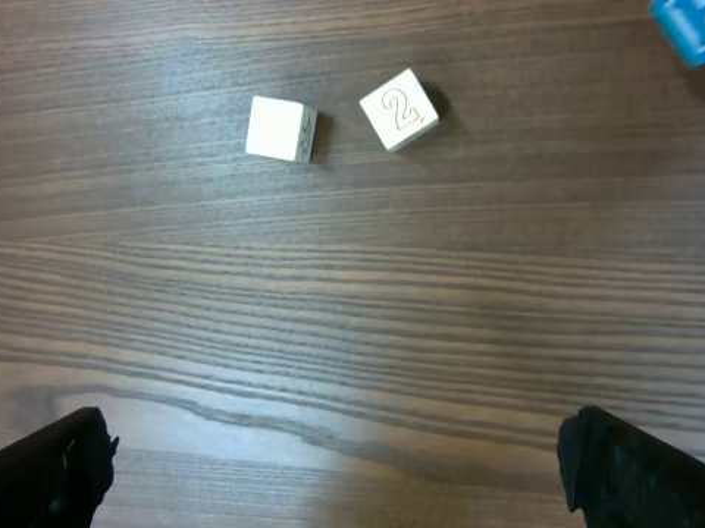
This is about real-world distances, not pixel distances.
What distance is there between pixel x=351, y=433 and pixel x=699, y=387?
20.1 cm
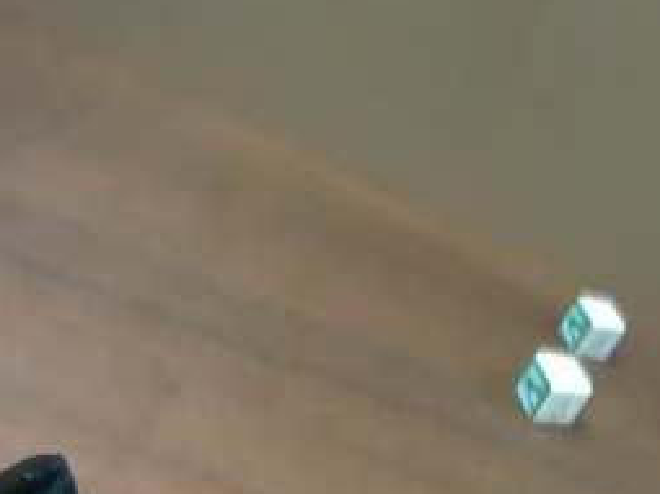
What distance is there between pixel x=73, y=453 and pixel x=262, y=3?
36.0 cm
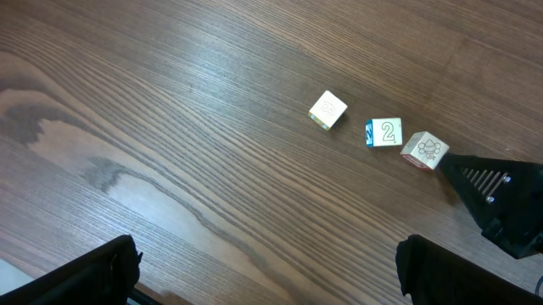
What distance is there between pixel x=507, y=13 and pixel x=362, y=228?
29.9 cm
